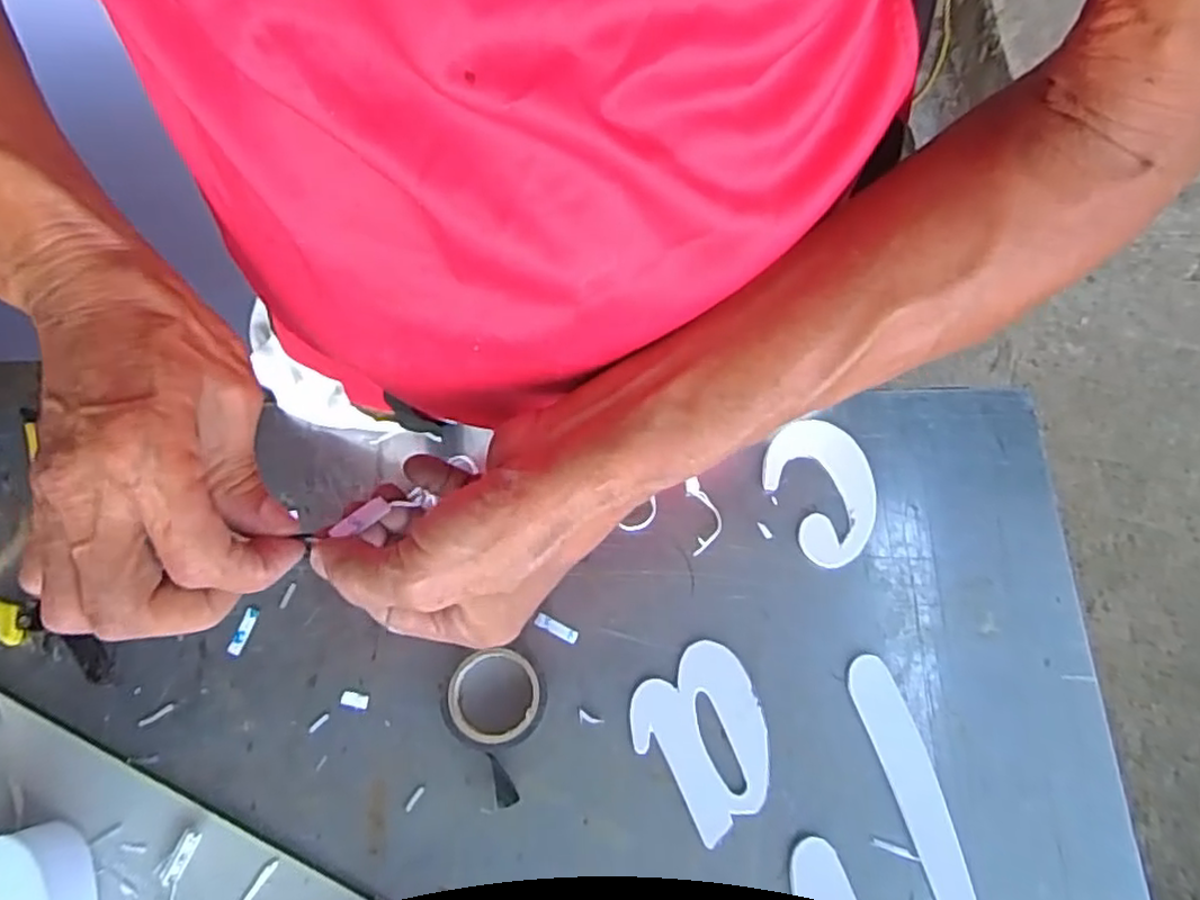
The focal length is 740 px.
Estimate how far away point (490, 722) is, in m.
0.387
